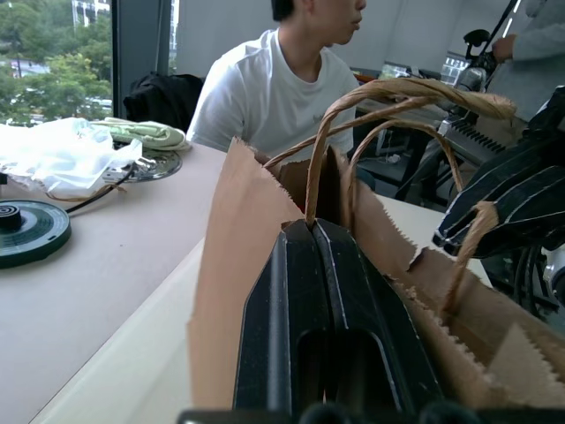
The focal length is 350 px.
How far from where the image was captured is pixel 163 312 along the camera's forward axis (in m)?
0.321

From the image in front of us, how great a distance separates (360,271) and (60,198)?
471 mm

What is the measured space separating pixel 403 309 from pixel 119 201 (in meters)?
0.483

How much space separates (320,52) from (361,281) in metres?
0.933

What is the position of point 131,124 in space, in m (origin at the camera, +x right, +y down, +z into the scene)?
(-0.279, -0.165, 0.648)

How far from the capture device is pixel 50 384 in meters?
0.243

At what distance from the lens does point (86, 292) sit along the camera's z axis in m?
0.324

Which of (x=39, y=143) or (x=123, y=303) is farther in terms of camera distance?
(x=39, y=143)

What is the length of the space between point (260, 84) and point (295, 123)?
0.131 meters

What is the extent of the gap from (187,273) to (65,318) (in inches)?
4.66

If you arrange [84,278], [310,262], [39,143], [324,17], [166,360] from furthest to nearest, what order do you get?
[324,17] → [39,143] → [84,278] → [166,360] → [310,262]

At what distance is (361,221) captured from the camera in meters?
0.123

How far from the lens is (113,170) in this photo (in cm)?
49.2

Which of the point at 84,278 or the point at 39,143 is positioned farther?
the point at 39,143

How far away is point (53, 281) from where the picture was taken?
328 mm

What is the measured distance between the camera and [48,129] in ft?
1.756

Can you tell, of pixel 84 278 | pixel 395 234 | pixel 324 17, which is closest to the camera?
pixel 395 234

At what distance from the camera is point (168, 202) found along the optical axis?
501mm

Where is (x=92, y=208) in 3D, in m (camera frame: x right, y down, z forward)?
(-0.247, -0.007, 0.451)

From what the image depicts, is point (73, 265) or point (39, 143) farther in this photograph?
point (39, 143)

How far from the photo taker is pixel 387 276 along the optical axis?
3.17 inches

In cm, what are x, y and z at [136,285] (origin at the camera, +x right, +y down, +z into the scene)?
(-14.4, 7.2, 34.4)
